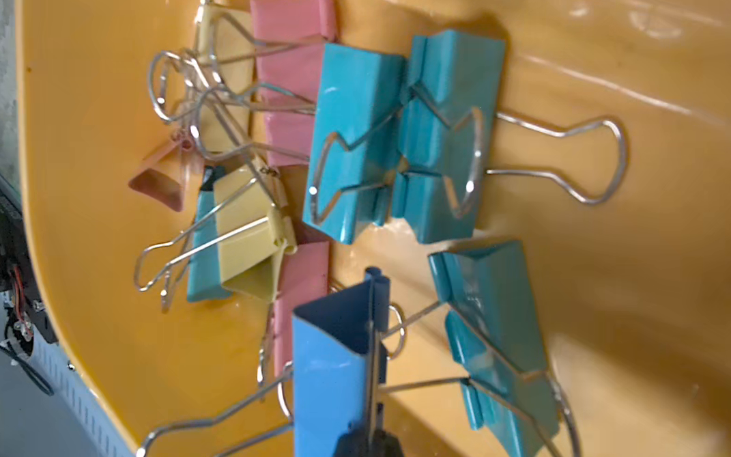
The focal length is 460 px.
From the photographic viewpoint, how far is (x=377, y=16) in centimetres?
14.2

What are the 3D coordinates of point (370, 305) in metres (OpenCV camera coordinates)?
(0.001, 0.016, 0.105)

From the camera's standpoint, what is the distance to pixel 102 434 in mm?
350

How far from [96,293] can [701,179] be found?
0.701 ft

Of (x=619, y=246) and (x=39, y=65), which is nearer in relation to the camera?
(x=619, y=246)

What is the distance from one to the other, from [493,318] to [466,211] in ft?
0.092

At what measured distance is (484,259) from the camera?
0.392ft

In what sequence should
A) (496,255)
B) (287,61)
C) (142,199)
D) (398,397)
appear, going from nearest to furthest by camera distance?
1. (496,255)
2. (287,61)
3. (398,397)
4. (142,199)

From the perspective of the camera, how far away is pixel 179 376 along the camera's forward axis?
0.183 m

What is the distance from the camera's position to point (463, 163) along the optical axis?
12.3 centimetres

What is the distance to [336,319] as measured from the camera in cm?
10.1

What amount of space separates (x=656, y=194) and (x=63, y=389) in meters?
0.441

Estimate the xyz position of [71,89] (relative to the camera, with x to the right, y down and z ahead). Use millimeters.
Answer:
(-114, -51, 177)

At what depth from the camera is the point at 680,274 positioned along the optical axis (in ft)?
0.354

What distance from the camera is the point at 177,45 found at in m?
0.198

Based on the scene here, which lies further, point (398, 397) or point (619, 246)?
point (398, 397)

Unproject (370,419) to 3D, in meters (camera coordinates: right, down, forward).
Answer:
(0.001, 0.034, 0.092)

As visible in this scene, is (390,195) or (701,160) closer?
(701,160)

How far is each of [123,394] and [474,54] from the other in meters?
0.162

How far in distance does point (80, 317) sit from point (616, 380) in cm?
19.3

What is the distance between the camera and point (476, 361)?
125 millimetres

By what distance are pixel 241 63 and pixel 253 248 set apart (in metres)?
0.061

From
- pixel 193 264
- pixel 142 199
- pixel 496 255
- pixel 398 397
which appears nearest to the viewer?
pixel 496 255
